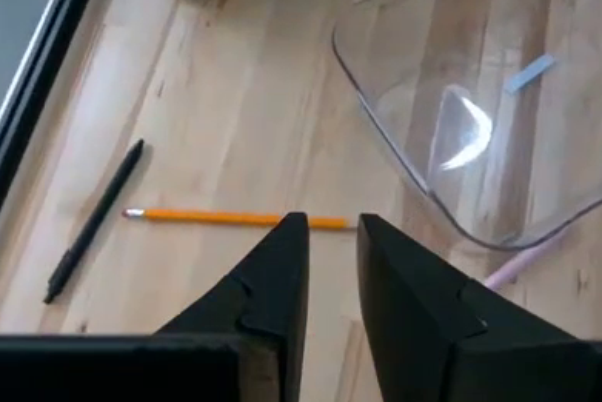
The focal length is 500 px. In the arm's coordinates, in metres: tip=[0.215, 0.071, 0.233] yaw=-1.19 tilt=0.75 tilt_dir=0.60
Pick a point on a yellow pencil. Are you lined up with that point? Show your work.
Yellow pencil: at (237, 221)
Where the gripper would land if lowered straight down: (386, 312)
Error right in the image ≈ -0.105 m
Error up in the image ≈ 0.068 m
Image right, in the arm's axes = (cos(yaw), sin(yaw)) = (cos(-1.19), sin(-1.19)) = (0.372, -0.928)
Image up, in the arm's axes = (-sin(yaw), cos(yaw)) = (0.928, 0.372)
Move = error right · image right + error up · image up = -0.105 · (0.372, -0.928) + 0.068 · (0.928, 0.372) = (0.024, 0.123) m
New position = tip + move = (0.215, 0.071) + (0.024, 0.123) = (0.239, 0.194) m
Distance to move = √(0.024² + 0.123²) = 0.125 m
Lined up (within 0.02 m)? 0.125 ≥ 0.02, so no
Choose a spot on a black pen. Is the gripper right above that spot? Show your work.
Black pen: at (94, 224)
Where the gripper would land if lowered straight down: (386, 312)
Error right in the image ≈ -0.223 m
Error up in the image ≈ 0.070 m
Image right, in the arm's axes = (cos(yaw), sin(yaw)) = (cos(-1.19), sin(-1.19)) = (0.372, -0.928)
Image up, in the arm's axes = (-sin(yaw), cos(yaw)) = (0.928, 0.372)
Move = error right · image right + error up · image up = -0.223 · (0.372, -0.928) + 0.070 · (0.928, 0.372) = (-0.018, 0.233) m
New position = tip + move = (0.215, 0.071) + (-0.018, 0.233) = (0.197, 0.304) m
Distance to move = √((-0.018)² + 0.233²) = 0.234 m
Lined up (within 0.02 m)? 0.234 ≥ 0.02, so no
